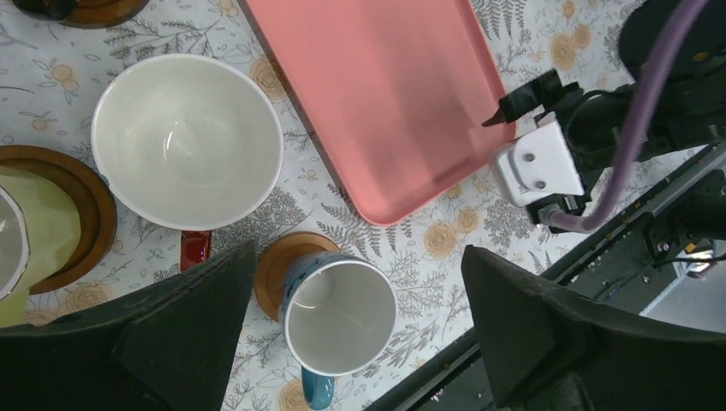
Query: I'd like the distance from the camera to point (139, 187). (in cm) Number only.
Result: 24.7
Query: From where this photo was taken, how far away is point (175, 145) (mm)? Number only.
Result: 290
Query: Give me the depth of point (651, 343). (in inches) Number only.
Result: 2.1
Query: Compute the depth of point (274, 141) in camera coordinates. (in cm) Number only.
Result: 25.5
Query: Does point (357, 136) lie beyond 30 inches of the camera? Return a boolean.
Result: False
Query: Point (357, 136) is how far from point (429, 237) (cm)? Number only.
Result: 13.4
